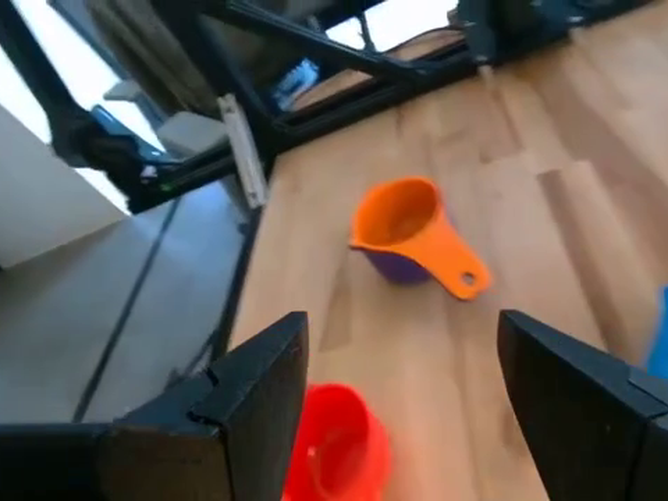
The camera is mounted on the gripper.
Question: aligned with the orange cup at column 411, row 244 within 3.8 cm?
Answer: No.

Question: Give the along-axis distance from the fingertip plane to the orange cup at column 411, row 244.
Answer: About 0.224 m.

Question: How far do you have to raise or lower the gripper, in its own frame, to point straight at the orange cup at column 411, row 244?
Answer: 0.058 m down.

